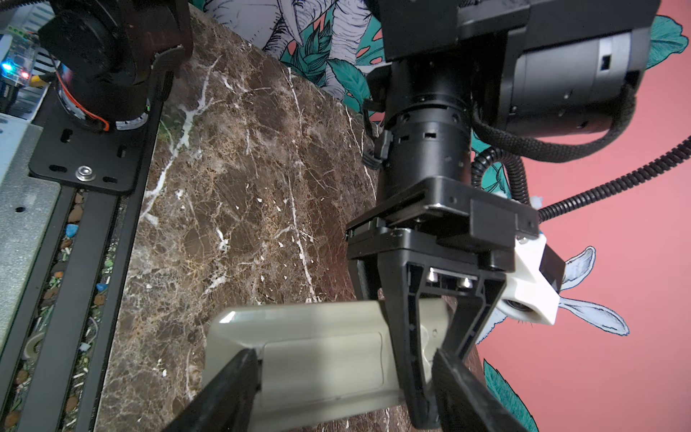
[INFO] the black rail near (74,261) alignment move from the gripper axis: Left 23.6 centimeters, down 3.7 centimeters
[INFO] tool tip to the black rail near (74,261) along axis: 11.9 centimeters
